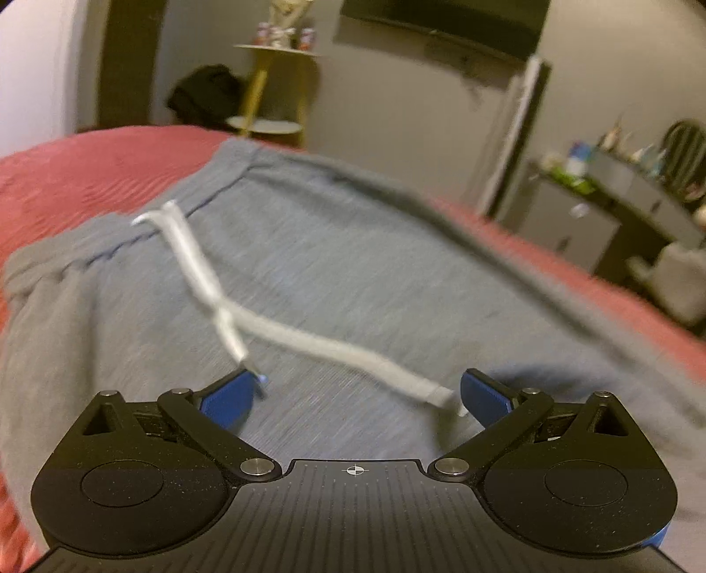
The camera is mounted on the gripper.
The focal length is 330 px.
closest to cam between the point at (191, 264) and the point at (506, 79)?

the point at (191, 264)

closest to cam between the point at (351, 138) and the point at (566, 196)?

the point at (566, 196)

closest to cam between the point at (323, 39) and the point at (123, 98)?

the point at (323, 39)

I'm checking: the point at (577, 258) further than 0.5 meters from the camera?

yes

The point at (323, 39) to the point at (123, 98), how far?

1.80 meters

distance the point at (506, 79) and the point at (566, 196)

0.73 meters

